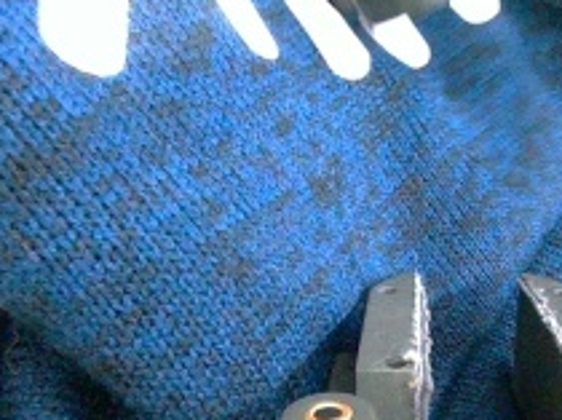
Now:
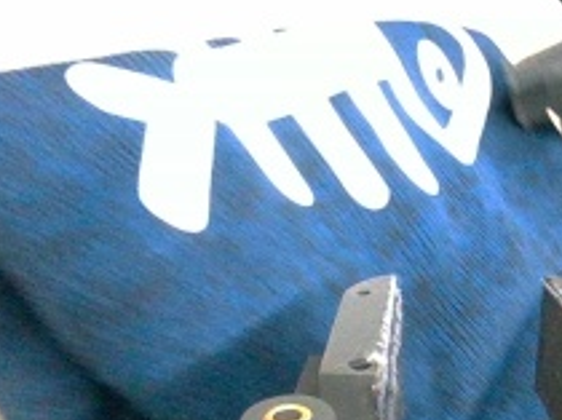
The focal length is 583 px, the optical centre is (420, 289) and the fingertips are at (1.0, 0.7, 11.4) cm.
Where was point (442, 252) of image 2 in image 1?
[441, 147]
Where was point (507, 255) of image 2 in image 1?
[525, 152]
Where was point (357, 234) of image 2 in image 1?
[335, 113]
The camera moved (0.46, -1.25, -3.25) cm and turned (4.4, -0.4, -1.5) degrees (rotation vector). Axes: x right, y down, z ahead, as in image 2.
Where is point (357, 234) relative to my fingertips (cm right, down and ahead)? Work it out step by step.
In image 1: (335, 113)
Lens distortion: small
Without the rotation = (335, 113) rotated by (-4.4, 0.4, 1.5) degrees = (345, 159)
Shift in y = 159 − 234 = -75 px
Pixels from centre = 159 − 289 = -130 px
Depth = (focal length × move down − pixels from centre × move ahead) / shift = (583 × (-1.25) − (-130) × (-3.25)) / (-75) = (-728.75 − 422.5) / (-75) = -1151.25 / (-75) = 15.3 cm
Right of the camera = (x − centre x) × depth / focal length = (357 − 420) × 15.3 / 583 = -1.7 cm
Down from the camera = (y − centre y) × depth / focal length = (234 − 289) × 15.3 / 583 = -1.4 cm
Offset = (right, down, depth) − fingertips = (-1.7, -1.4, 15.3) − (1.0, 0.7, 11.4) = (-2.7, -2.1, 3.9) cm
Would closing now pinch that exact spot? no
